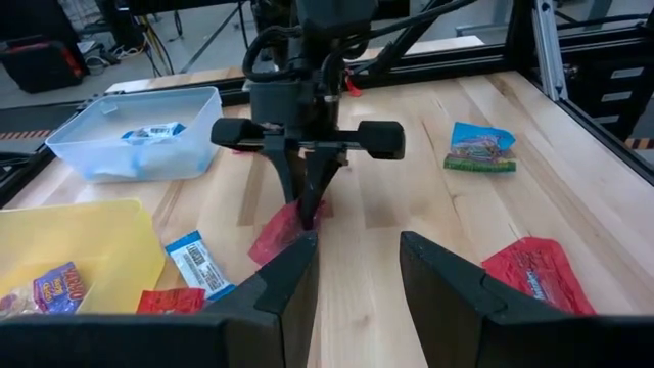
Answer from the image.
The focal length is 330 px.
Prompt: Along the approach direction, how far must the gripper still advance to reach the yellow bin at x=96, y=234? [centimeters] Number only.
Response: 17.7

Prompt: how far ahead along the gripper direction is the red candy packet at x=282, y=229
[centimeters] Number only.
Response: 16.2

Prompt: Tell me which way, left or right, the TCP should go for the yellow bin at x=96, y=234.
Response: left

Prompt: Does the red candy packet at x=282, y=229 appear on the left or right relative to the tool tip?
Response: left

